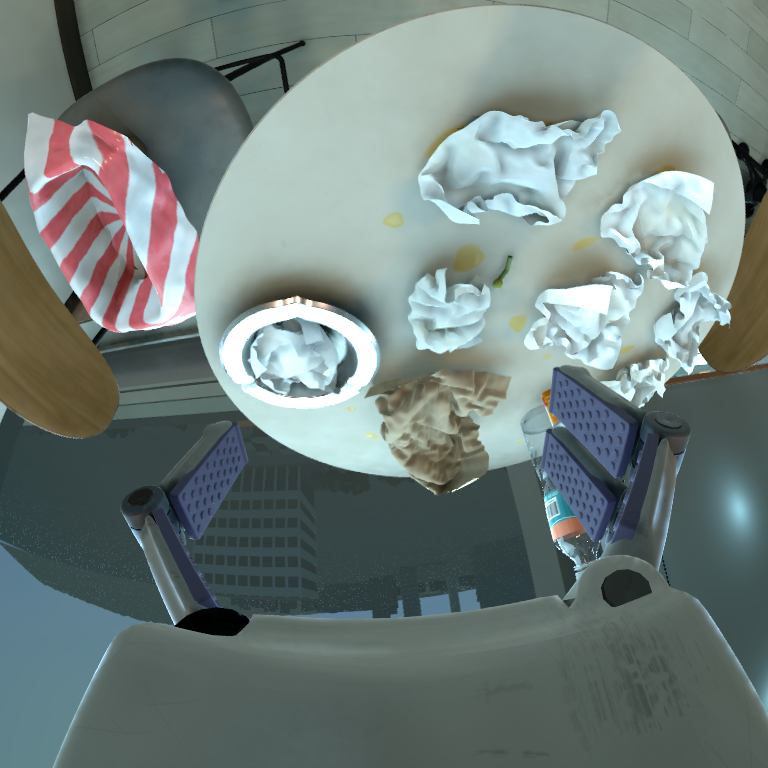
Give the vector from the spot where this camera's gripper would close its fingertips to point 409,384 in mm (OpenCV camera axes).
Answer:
(19, -18, 187)

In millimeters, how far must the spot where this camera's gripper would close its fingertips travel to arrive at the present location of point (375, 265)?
144

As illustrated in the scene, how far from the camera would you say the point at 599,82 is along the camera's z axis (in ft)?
0.403

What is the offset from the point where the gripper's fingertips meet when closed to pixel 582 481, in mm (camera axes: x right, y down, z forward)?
(62, 14, -29)

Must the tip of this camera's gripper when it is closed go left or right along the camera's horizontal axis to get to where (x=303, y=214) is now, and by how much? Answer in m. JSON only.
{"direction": "left", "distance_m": 0.054}

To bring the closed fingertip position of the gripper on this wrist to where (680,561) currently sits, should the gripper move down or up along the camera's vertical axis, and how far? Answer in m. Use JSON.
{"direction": "down", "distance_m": 0.332}

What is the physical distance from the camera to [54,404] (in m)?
0.430

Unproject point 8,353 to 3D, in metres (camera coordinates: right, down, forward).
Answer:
(-0.617, -0.050, 0.331)

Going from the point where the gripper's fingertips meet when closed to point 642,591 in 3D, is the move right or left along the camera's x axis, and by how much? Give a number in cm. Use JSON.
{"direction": "right", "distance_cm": 3.0}

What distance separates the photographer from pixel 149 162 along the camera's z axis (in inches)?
13.47

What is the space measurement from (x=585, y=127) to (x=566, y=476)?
0.184 meters

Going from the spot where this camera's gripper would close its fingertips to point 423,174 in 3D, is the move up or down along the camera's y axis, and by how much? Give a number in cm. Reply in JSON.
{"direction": "up", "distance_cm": 13.7}

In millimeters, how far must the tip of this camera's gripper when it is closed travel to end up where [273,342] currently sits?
159

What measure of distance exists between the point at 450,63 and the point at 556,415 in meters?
0.181

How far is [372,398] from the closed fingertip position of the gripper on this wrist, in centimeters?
23.2

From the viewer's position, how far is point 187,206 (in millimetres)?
484

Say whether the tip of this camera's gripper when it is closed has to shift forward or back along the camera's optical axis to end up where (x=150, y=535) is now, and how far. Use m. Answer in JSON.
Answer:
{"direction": "back", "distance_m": 0.061}

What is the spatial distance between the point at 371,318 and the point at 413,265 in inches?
2.26

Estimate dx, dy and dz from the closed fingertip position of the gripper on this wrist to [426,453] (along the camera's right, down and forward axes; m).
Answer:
(0.047, 0.065, 0.283)

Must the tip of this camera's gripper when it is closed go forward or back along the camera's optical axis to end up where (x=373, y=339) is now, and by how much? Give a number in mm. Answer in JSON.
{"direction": "forward", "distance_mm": 135}
